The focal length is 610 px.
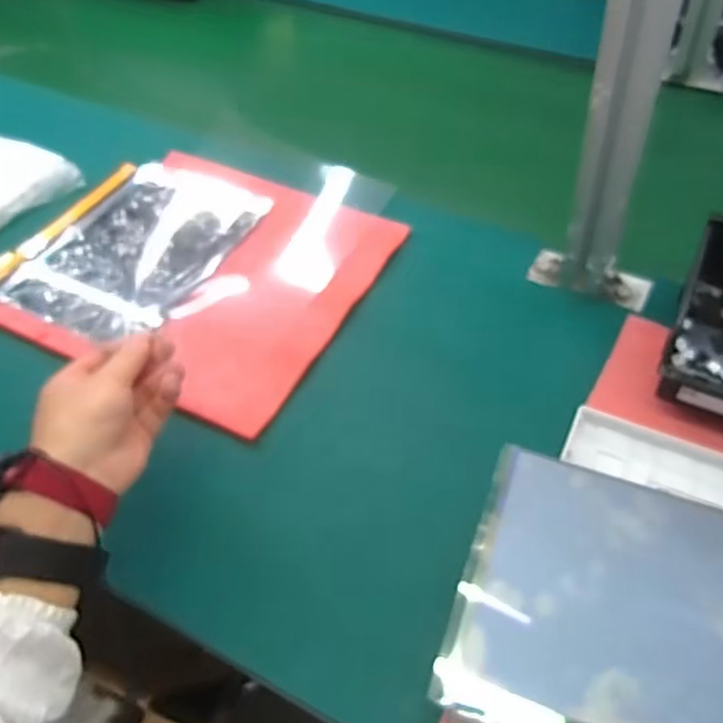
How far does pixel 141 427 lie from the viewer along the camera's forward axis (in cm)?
44.8

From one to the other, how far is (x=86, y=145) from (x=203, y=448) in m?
1.029

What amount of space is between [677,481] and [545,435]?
107 millimetres

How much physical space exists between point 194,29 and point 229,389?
0.921 metres

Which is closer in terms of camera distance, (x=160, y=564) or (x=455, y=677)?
(x=455, y=677)

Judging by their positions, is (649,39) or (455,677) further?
(649,39)

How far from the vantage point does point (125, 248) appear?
644 mm

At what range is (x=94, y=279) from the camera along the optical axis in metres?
0.627

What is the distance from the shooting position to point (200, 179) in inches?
26.47

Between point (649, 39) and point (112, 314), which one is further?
point (649, 39)

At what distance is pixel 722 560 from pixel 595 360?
7.27 inches

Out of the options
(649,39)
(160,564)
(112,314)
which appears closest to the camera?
(160,564)

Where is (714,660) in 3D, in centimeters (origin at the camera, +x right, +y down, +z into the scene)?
(21.3, 18.0, 34.4)

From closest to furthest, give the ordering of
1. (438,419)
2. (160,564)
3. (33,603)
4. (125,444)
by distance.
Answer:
(33,603)
(125,444)
(160,564)
(438,419)

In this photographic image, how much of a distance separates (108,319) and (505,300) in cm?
36.0

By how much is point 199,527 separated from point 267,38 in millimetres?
1016

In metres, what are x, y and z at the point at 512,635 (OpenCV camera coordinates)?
(0.094, 0.166, 0.368)

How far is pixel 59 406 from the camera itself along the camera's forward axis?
1.327 ft

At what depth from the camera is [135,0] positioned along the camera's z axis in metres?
1.125

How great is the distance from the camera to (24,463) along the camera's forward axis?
0.368 meters

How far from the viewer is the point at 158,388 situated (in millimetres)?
449

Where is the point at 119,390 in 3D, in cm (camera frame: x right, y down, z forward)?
(-15.1, 1.7, 42.5)

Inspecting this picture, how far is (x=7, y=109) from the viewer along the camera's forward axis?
1.260 m
